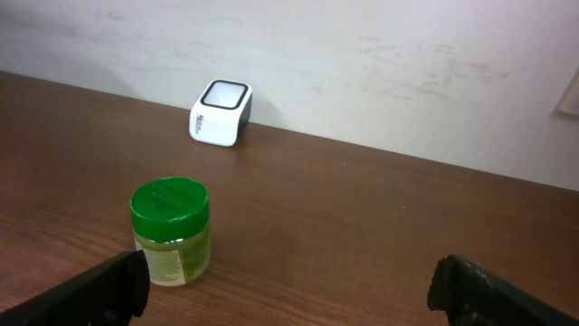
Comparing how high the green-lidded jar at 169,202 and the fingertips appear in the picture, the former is higher.
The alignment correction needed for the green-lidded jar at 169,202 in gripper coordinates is 10 centimetres left and 7 centimetres down.
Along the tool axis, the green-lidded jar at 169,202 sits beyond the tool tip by 14 centimetres.
